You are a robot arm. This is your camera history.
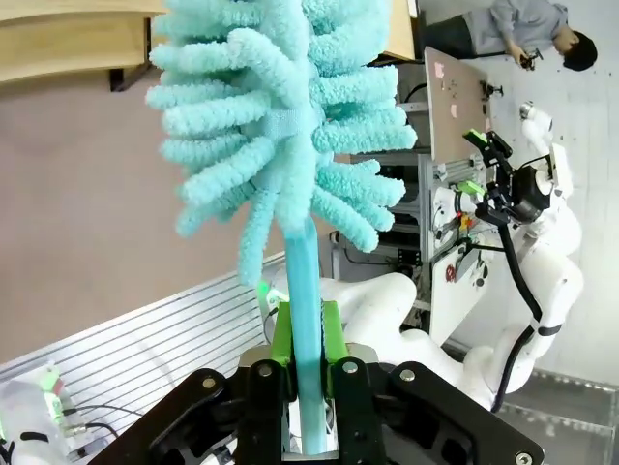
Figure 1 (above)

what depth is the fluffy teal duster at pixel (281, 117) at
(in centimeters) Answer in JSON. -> {"result_cm": 8.5}
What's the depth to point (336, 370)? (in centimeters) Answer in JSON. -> {"result_cm": 10.7}
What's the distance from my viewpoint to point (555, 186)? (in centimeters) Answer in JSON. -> {"result_cm": 42.8}
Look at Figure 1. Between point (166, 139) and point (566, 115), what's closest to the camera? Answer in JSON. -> {"result": "point (166, 139)"}
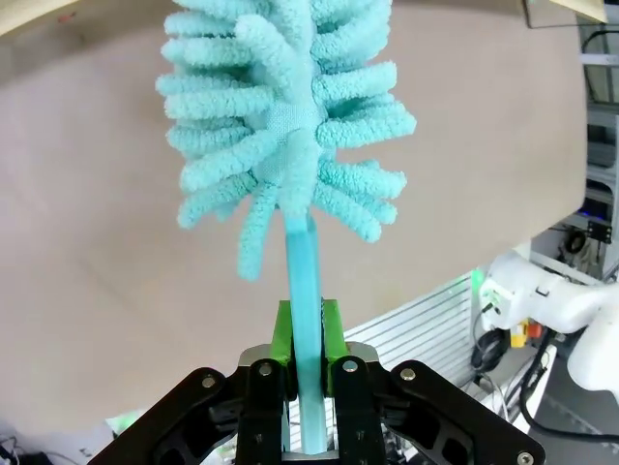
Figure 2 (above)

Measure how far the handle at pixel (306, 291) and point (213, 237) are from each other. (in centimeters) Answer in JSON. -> {"result_cm": 27.2}
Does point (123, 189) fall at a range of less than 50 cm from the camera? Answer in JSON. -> {"result": true}
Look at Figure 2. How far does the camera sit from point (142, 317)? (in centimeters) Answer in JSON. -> {"result_cm": 35.2}
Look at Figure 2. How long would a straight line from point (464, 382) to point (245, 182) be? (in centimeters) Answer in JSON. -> {"result_cm": 101.5}
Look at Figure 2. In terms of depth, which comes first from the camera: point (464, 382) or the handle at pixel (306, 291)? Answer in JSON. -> {"result": "handle at pixel (306, 291)"}
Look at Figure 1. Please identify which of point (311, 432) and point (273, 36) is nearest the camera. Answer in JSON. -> {"result": "point (273, 36)"}
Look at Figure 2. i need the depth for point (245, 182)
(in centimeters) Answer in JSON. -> {"result_cm": 10.8}
